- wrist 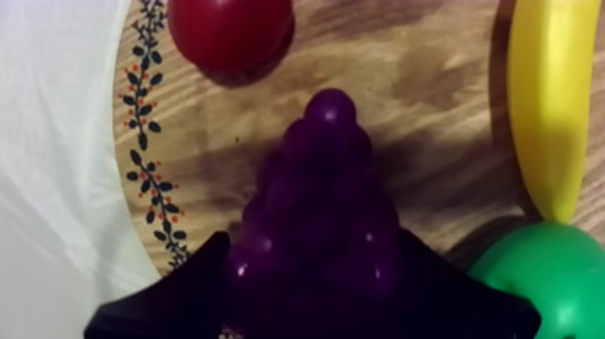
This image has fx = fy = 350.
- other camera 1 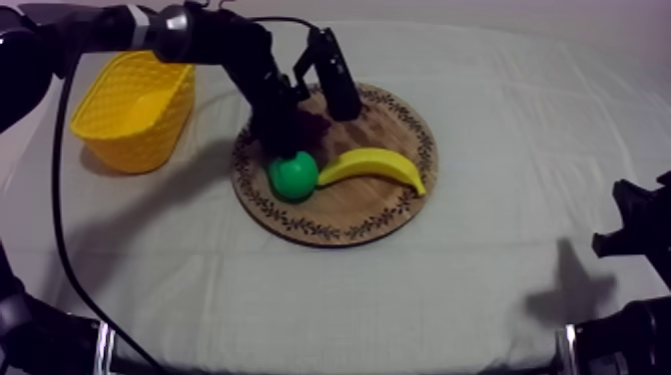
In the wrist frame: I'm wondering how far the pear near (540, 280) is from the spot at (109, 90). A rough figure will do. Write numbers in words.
Twenty-three centimetres.

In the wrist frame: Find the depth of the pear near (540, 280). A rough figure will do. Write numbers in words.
Nine centimetres.

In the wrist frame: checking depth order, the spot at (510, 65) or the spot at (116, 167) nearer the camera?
The spot at (510, 65).

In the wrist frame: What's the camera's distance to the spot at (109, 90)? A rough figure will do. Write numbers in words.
Eighteen centimetres.

